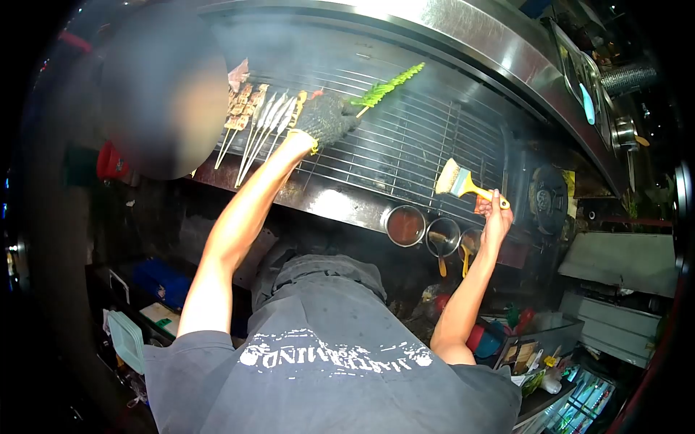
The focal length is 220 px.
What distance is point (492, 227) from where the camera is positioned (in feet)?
1.36

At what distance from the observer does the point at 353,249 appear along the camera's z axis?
1.54m

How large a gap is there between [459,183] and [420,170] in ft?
0.62

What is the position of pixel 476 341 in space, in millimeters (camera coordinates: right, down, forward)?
(1011, 978, 1355)

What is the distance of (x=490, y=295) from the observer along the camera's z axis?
5.011 ft

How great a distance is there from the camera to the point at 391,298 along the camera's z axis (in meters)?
1.59

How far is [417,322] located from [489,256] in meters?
1.36

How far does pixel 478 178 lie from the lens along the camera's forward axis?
1.970 feet

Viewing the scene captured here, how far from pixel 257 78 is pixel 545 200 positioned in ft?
3.54

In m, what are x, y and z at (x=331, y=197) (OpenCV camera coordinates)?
(-0.056, -0.069, 0.743)

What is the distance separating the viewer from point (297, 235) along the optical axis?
1.48 meters

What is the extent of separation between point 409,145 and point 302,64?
1.271ft

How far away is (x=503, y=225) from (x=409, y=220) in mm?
584

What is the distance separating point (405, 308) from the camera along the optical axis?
5.210 ft

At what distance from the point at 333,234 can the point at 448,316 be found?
1.12 metres

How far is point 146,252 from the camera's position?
3.949ft

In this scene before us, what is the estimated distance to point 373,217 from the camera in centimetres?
76.9

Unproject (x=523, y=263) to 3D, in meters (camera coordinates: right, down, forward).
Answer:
(0.861, 0.227, 0.835)
